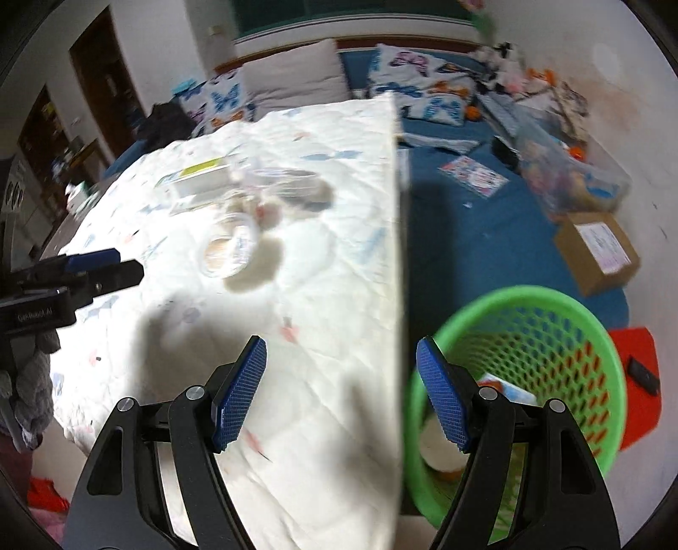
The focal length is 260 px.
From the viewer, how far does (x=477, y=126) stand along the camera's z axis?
1.03 meters

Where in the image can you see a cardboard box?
(595, 252)

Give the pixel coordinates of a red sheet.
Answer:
[641,416]

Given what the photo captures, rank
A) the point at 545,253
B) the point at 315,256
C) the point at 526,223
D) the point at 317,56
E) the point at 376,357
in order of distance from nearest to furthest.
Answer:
1. the point at 376,357
2. the point at 315,256
3. the point at 545,253
4. the point at 526,223
5. the point at 317,56

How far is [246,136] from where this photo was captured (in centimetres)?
46.2

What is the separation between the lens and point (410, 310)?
540mm

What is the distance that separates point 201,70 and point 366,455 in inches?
88.01

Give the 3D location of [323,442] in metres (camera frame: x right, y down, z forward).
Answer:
(-0.012, 0.115, 0.150)

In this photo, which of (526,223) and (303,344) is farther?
(526,223)

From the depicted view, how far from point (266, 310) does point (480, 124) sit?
139.0 cm

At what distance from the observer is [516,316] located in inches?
9.76

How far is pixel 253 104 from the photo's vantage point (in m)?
1.32

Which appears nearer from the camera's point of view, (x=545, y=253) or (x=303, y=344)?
(x=303, y=344)

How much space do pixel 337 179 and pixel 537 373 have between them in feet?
1.30

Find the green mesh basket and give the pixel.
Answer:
(551, 313)

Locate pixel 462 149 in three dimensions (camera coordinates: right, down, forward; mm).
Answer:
(484, -489, 874)

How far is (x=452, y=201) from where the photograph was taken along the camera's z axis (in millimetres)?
707

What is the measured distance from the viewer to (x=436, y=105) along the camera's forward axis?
41.42 inches

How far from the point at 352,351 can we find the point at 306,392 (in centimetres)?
4.5

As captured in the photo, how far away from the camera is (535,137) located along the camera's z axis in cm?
58.0
